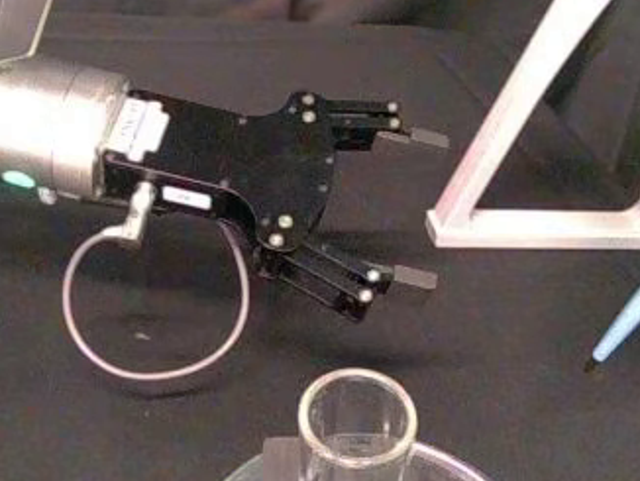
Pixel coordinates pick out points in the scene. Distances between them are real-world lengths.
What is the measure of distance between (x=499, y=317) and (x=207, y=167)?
0.21m

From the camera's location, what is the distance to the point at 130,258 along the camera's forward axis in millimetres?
443

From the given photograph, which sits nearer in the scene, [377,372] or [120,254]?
[377,372]

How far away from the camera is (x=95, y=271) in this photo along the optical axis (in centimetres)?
42.8

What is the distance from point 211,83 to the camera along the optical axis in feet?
2.09

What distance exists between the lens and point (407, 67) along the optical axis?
2.327 ft

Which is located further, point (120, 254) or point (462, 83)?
point (462, 83)

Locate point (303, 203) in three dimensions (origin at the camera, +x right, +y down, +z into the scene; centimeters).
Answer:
(-0.7, -1.6, 32.6)

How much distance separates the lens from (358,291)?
0.32m

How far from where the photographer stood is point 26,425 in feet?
1.13

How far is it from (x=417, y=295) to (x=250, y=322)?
0.12m

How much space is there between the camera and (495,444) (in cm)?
38.4

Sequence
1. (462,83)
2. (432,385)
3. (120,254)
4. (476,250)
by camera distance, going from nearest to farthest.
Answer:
1. (432,385)
2. (120,254)
3. (476,250)
4. (462,83)

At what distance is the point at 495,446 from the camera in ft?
1.26

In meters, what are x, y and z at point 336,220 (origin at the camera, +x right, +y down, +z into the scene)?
(0.010, -0.013, 0.506)

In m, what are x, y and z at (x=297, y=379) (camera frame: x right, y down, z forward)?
(-0.012, 0.070, 0.392)

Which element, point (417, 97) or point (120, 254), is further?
point (417, 97)

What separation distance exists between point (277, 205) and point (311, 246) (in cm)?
2.2

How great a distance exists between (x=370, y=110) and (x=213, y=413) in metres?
0.16

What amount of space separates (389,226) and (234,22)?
32.9 centimetres

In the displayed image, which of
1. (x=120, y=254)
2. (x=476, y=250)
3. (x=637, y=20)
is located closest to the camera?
(x=120, y=254)

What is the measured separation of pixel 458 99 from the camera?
0.67 meters

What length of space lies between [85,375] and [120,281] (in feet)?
0.23
